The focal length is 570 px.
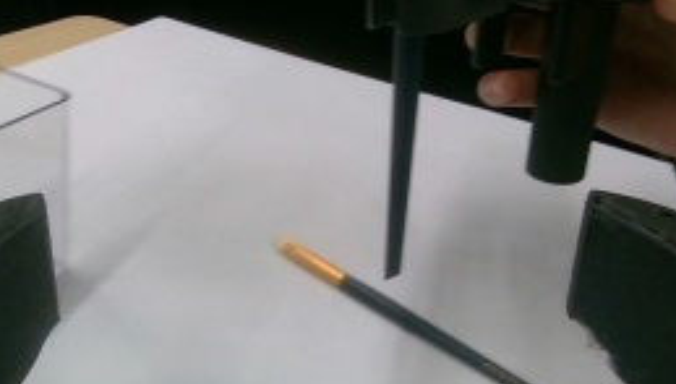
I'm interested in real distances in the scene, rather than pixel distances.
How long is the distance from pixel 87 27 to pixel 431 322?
1.607 ft

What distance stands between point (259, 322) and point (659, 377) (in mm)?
185

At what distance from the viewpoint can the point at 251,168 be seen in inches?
14.11

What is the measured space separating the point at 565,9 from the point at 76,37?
19.34 inches

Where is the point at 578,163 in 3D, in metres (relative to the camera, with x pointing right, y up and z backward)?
(0.095, 0.012, -0.244)

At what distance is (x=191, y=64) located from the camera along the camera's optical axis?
486mm

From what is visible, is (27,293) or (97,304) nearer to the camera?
(27,293)

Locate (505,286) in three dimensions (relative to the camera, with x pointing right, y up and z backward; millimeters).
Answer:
(86, -49, -315)

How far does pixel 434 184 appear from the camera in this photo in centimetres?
39.6

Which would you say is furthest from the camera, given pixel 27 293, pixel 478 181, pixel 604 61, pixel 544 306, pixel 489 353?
pixel 478 181

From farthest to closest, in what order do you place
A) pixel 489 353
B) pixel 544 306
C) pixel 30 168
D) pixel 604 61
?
pixel 544 306 > pixel 489 353 > pixel 604 61 > pixel 30 168

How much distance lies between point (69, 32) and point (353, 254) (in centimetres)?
42.0

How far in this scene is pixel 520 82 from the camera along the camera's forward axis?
0.24 metres

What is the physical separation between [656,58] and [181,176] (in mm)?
240

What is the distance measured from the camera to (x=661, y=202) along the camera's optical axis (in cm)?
45.2

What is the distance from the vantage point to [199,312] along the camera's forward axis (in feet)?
0.80

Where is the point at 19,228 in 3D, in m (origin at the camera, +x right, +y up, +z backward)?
(-0.044, -0.005, -0.073)

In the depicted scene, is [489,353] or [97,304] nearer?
[97,304]

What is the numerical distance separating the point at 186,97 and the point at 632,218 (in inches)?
15.04

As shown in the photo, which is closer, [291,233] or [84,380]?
[84,380]

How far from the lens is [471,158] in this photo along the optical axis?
44.5 centimetres

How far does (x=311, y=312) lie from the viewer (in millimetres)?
261

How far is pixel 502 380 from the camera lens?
0.25 metres
